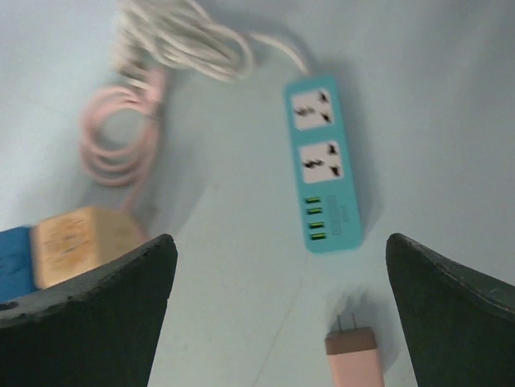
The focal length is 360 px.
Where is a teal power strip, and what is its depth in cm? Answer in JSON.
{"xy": [332, 230], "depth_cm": 29.6}
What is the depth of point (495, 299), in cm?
7.8
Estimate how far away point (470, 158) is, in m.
0.314
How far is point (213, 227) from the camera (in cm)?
34.9
